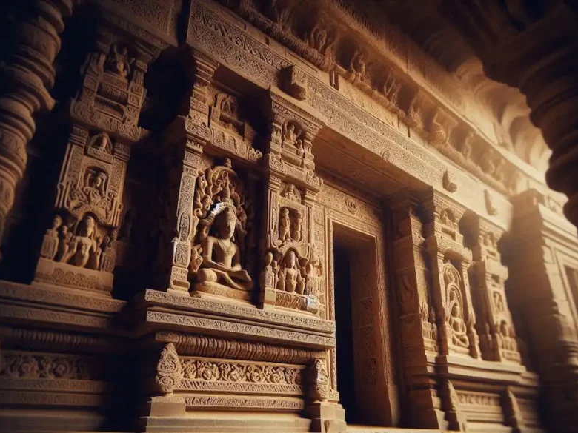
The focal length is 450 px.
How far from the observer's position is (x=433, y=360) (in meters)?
4.90

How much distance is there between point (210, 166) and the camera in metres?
3.52

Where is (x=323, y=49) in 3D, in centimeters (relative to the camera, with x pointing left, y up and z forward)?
(-37, 180, 486)

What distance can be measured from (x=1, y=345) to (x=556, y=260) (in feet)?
24.2

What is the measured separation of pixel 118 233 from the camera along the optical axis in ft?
10.3

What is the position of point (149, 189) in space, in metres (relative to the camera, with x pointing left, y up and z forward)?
(1.08, 0.21, 3.41)

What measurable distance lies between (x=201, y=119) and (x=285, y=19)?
67.5 inches

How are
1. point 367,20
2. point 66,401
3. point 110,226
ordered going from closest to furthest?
point 66,401 → point 110,226 → point 367,20

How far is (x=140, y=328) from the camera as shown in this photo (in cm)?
269

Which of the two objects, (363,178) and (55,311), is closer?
(55,311)

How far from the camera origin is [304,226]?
12.8ft

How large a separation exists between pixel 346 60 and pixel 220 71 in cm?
198

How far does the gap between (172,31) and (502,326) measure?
5307 millimetres

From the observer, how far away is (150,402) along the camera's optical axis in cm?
252

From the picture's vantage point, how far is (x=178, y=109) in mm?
3598

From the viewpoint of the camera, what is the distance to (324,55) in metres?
4.83

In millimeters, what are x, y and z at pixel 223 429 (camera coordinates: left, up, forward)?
(400, -1298, 2713)

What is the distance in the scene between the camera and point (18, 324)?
2365 millimetres

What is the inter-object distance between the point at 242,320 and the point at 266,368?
0.45 meters

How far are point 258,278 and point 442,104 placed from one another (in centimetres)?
391

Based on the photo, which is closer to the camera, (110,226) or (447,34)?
(110,226)

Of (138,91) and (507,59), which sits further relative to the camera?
(138,91)

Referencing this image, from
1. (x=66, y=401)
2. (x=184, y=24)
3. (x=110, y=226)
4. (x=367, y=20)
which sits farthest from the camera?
(x=367, y=20)
